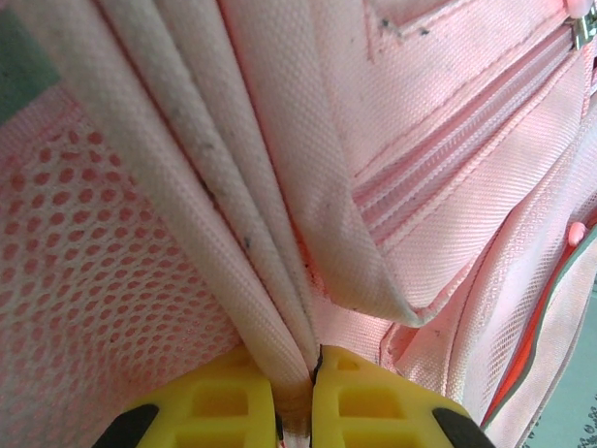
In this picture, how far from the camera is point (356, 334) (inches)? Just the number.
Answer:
4.8
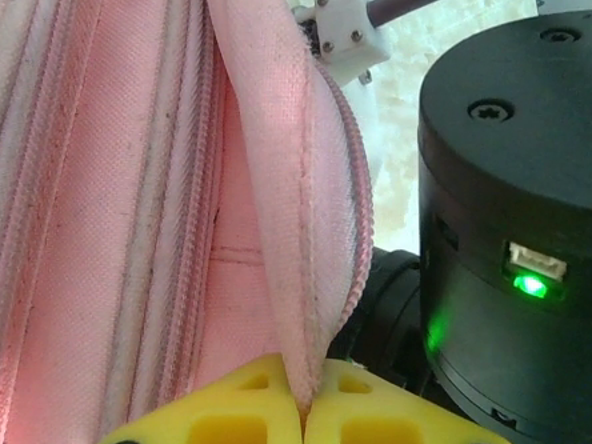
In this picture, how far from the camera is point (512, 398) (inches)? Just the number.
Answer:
3.3
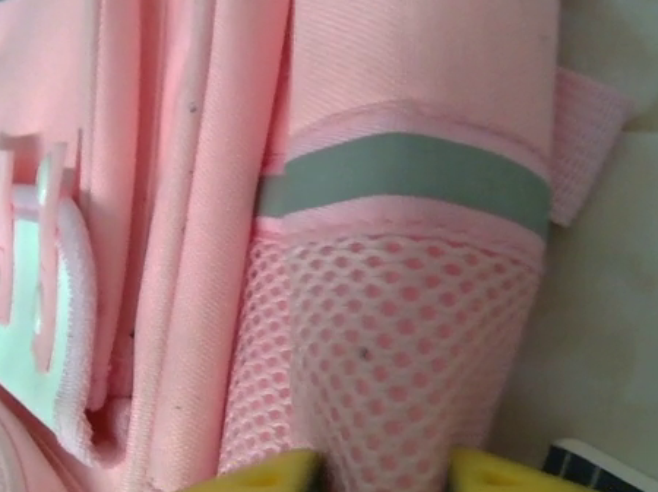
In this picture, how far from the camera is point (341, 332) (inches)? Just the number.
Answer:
3.3
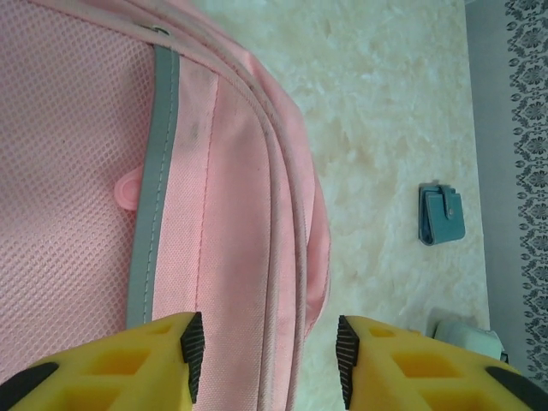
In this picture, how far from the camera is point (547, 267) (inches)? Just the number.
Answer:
24.3
